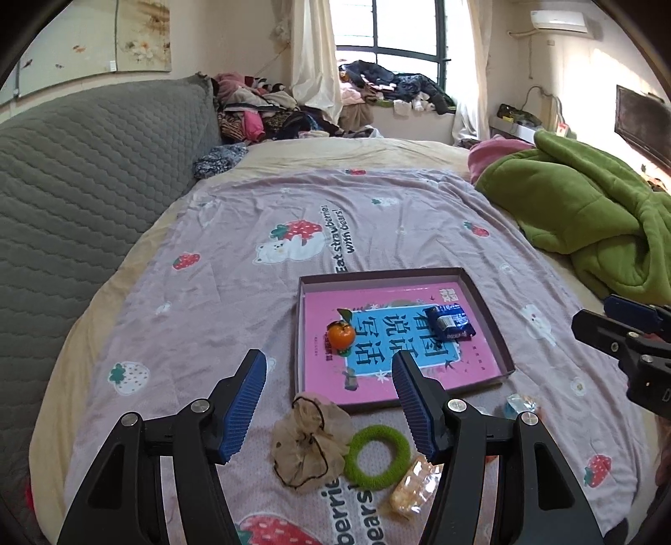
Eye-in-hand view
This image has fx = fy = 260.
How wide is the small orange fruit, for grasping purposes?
3.8cm.
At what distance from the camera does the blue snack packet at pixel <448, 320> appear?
35.5cm.
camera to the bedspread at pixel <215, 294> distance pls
44.1cm.
